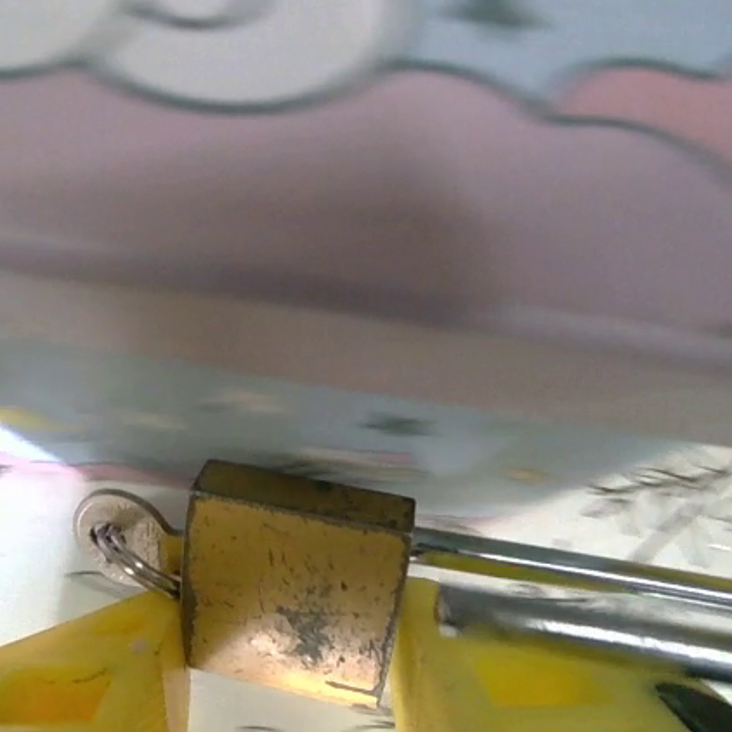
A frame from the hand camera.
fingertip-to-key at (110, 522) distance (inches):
1.2
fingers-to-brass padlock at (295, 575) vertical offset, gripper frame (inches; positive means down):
-0.5
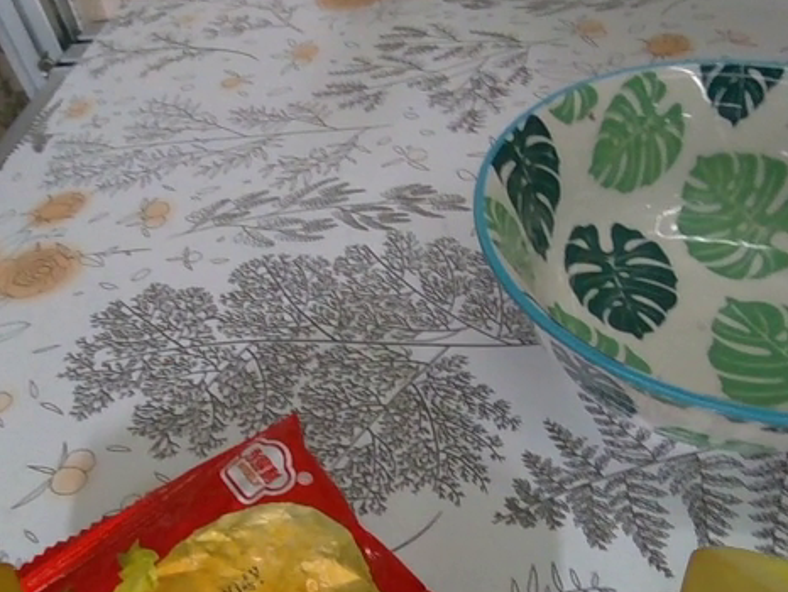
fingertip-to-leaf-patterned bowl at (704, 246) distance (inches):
6.4
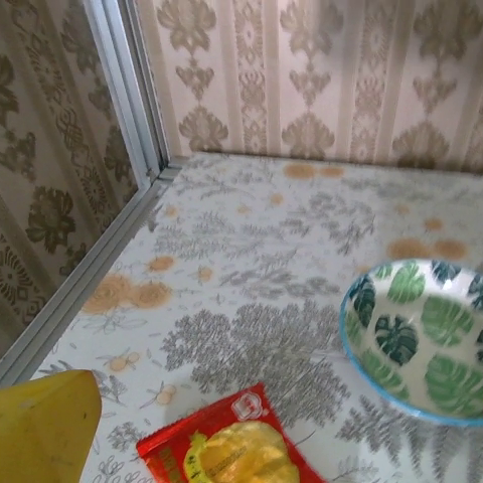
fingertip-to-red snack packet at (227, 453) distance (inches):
6.3
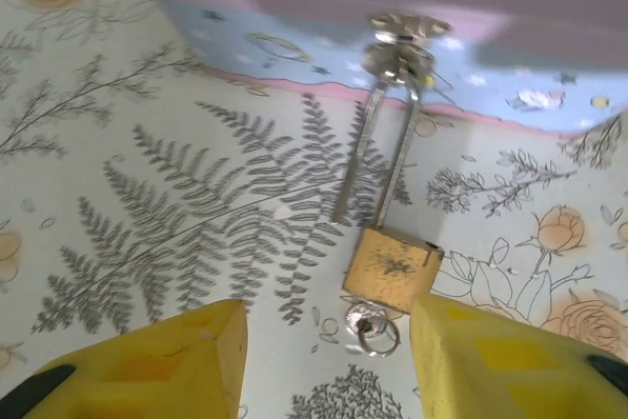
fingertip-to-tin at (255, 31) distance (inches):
3.6
